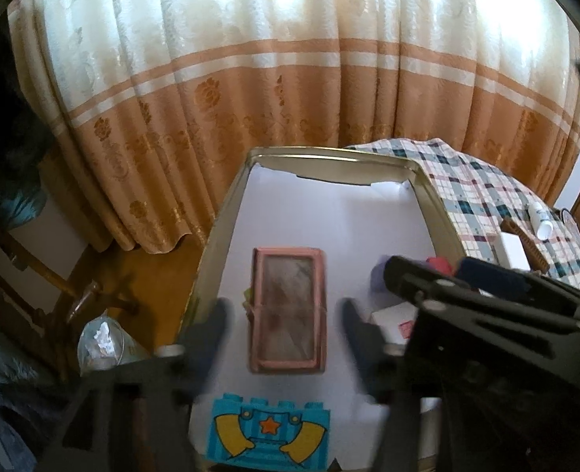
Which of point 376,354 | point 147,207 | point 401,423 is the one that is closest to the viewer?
point 401,423

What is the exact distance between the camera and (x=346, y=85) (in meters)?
0.456

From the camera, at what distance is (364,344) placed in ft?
0.251

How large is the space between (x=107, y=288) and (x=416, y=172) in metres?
1.242

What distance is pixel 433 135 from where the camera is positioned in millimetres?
478

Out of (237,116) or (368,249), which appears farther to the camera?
(237,116)

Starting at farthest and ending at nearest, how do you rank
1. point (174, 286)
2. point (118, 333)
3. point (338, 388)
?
point (174, 286) → point (118, 333) → point (338, 388)

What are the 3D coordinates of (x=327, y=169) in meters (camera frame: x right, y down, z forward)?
(0.044, -0.077, 0.272)

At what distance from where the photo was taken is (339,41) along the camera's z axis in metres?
0.382

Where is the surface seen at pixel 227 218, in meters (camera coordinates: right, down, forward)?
(-0.053, -0.015, 0.203)

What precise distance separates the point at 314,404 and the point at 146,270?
106.9 cm

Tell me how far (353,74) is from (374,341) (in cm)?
53.7

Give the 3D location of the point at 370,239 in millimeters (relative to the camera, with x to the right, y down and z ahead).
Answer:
(76, 3, 221)

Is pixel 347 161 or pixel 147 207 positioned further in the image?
pixel 147 207

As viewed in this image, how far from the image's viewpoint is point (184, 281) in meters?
0.903

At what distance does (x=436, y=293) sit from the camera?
0.071 metres

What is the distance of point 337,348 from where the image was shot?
155 mm

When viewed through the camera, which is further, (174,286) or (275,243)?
(174,286)

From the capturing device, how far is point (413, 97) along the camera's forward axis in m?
0.422

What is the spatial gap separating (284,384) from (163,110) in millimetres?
671

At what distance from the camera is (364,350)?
7.3cm

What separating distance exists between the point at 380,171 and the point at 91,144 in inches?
33.32
